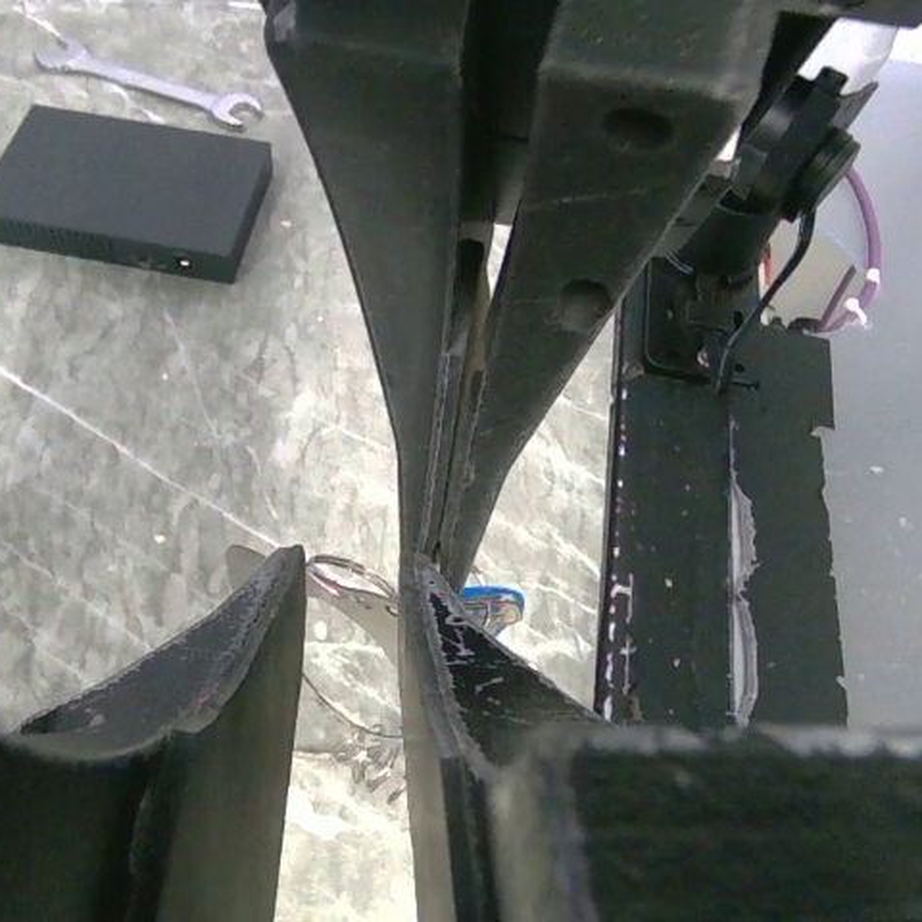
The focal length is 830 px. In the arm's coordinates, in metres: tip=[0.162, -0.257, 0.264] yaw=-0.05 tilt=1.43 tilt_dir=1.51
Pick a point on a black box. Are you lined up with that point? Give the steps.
Black box: at (114, 191)
Going straight down, the gripper lands at: (352, 799)
Gap right in the picture ≈ -0.153 m
Gap up in the picture ≈ 0.336 m
Picture right, in the arm's axes = (cos(yaw), sin(yaw)) = (cos(-0.05), sin(-0.05)) = (0.999, -0.050)
Picture up, in the arm's axes = (-sin(yaw), cos(yaw)) = (0.050, 0.999)
Move = gap right × picture right + gap up × picture up = -0.153 × (0.999, -0.050) + 0.336 × (0.050, 0.999) = (-0.136, 0.343) m
New position = tip + move = (0.162, -0.257) + (-0.136, 0.343) = (0.026, 0.086) m
Distance to move = √((-0.136)² + 0.343²) = 0.369 m
Lined up (within 0.02 m)? 0.369 ≥ 0.02, so no
